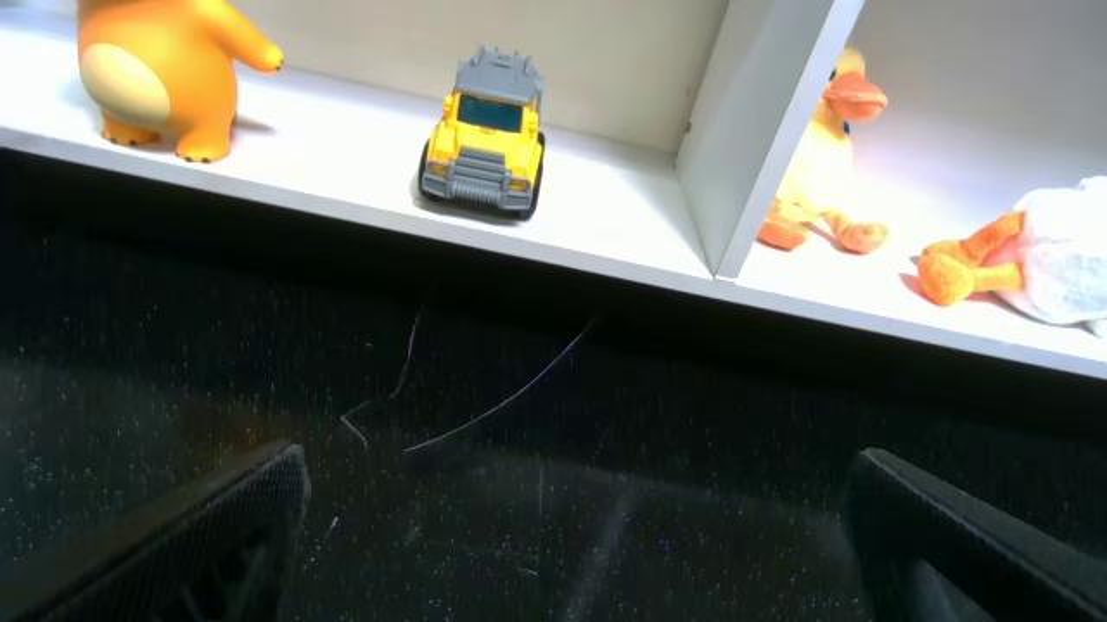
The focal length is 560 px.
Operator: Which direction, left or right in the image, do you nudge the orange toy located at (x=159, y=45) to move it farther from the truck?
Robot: Left
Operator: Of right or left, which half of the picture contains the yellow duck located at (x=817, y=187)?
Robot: Right
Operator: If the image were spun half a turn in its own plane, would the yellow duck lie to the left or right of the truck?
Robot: Left
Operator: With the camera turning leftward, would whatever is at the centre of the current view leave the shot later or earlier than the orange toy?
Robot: Earlier
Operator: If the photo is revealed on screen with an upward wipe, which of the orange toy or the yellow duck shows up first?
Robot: The yellow duck
